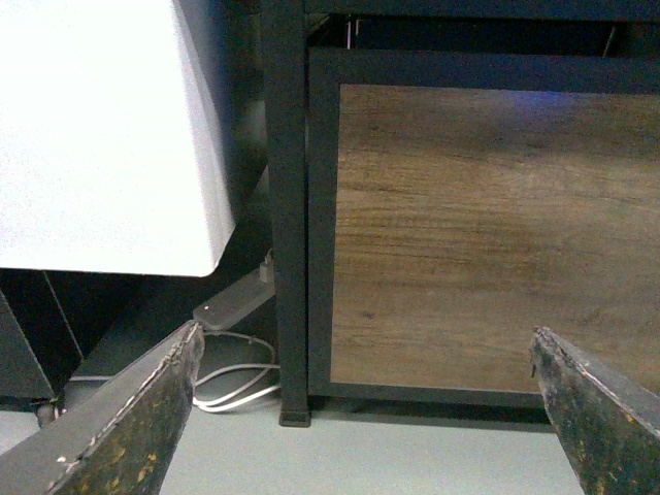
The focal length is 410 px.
**Question:** Say whether the spot at (273,84) is located less than 500 mm from the camera that shot this. True or false?
**Answer:** true

**Question:** Say whether the spot at (103,394) is located less than 30 mm from the camera that shot this. True or false?
**Answer:** false

**Question:** Say whether the spot at (272,422) is located less than 400 mm from the camera that shot this. True or false?
**Answer:** false

**Question:** Say whether the spot at (593,452) is located less than 33 mm from the camera that shot this. True or false?
**Answer:** false

